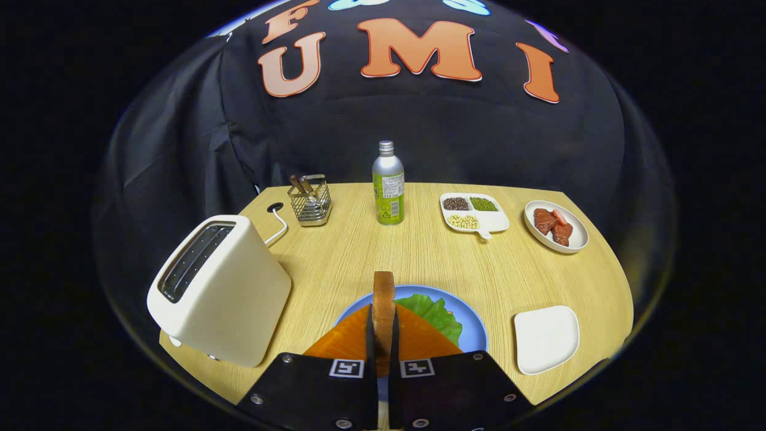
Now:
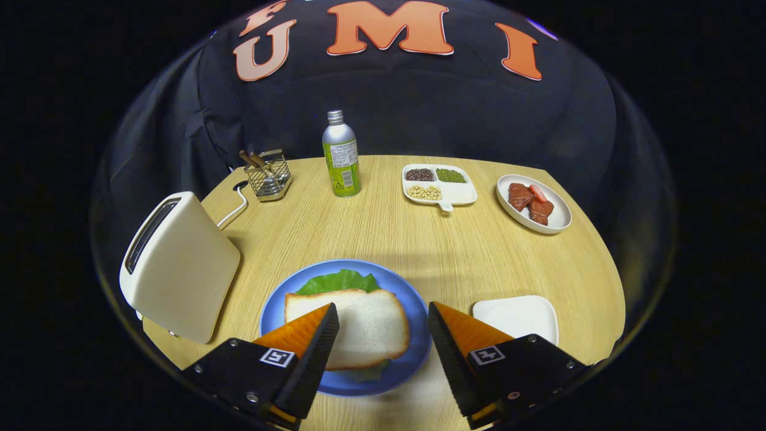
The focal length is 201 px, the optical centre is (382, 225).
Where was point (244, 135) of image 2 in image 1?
[270, 154]
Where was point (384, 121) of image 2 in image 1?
[417, 148]
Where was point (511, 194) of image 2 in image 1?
[537, 219]
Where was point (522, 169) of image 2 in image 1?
[543, 193]
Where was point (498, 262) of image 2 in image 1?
[530, 281]
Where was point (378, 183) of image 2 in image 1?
[418, 212]
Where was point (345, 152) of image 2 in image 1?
[395, 184]
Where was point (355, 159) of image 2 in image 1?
[402, 190]
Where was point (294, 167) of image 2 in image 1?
[331, 192]
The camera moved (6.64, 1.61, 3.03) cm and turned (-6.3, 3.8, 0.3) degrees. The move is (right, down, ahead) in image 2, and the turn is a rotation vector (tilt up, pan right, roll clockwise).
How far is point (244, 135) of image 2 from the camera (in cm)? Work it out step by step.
In image 1: (270, 154)
Lens distortion: too large to triangulate
Estimated depth ≈ 64.8 cm
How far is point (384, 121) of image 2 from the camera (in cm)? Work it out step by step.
In image 1: (417, 148)
Lens distortion: too large to triangulate
Estimated depth ≈ 54.8 cm
